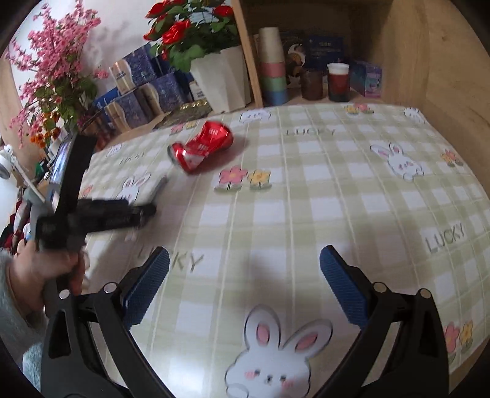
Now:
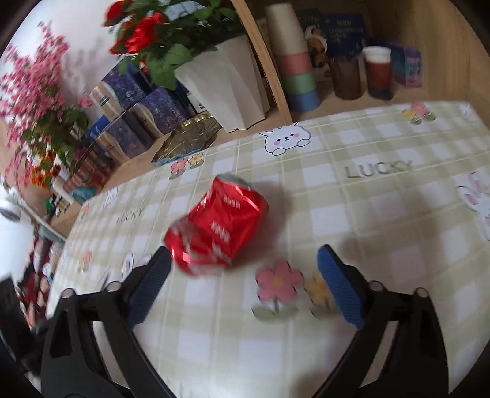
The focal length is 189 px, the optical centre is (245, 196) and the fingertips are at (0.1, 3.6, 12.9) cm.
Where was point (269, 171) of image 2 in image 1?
[239, 130]
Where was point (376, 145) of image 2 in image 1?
[312, 121]
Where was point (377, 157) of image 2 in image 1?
[310, 126]
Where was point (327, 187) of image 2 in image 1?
[272, 137]
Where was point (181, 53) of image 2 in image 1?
[197, 51]
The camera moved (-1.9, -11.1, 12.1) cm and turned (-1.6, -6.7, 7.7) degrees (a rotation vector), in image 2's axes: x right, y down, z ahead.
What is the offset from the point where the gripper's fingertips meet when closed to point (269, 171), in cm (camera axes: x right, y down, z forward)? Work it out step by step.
In image 1: (239, 130)
Lens distortion: too large to triangulate
Depth by eye ≈ 24.0 cm
Right of the camera = (x - centre x) × depth / focal length = (269 - 245) × 24.0 / 189 = 3.0 cm
Down from the camera = (y - centre y) × depth / focal length = (171 - 196) × 24.0 / 189 = -3.2 cm
From the fingertips = (right, down, depth) - fingertips = (3.0, -3.2, 24.0) - (0.1, 3.6, 12.9) = (2.9, -6.8, 11.1) cm
Between the fingers? no
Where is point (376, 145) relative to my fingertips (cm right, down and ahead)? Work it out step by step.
In image 1: (312, 121)
Lens distortion: too large to triangulate
Depth by eye ≈ 19.6 cm
Right of the camera ≈ 17.0 cm
Down from the camera ≈ -6.5 cm
From the fingertips = (right, down, depth) - fingertips = (17.0, -6.5, 19.6) - (0.1, 3.6, 12.9) = (16.9, -10.1, 6.7) cm
Between the fingers? no
